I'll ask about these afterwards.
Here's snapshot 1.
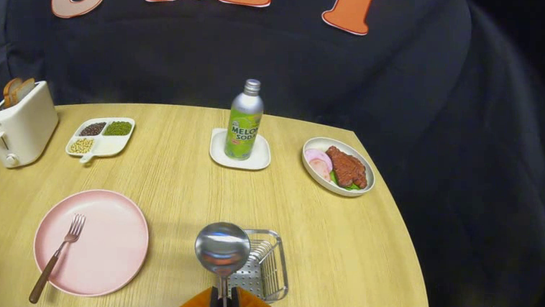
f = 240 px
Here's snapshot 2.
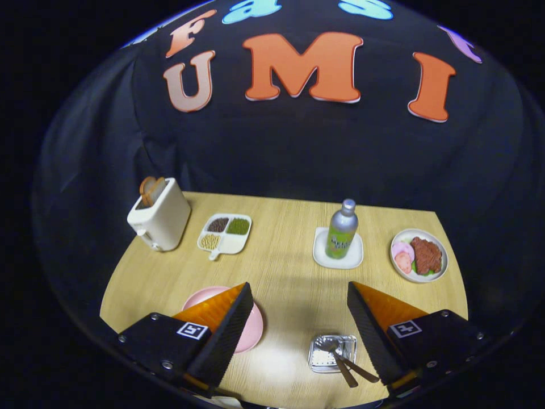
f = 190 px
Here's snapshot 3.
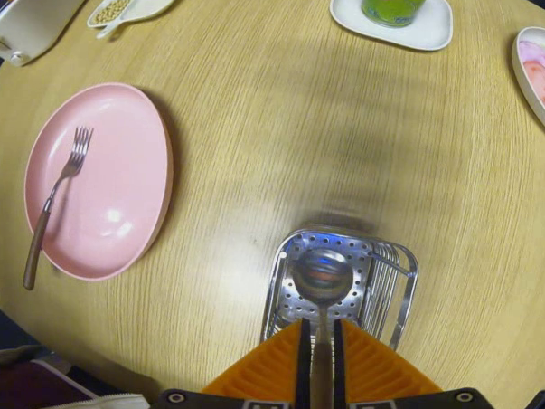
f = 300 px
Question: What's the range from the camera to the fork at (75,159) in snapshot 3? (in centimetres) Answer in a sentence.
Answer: From the lens, the fork at (75,159) in snapshot 3 is about 26.9 centimeters away.

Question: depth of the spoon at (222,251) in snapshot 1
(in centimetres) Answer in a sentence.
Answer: The estimated depth of the spoon at (222,251) in snapshot 1 from the camera is 13.4 centimeters.

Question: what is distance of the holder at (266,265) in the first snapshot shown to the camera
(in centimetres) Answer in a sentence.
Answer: From the lens, the holder at (266,265) in the first snapshot shown is about 30.2 centimeters away.

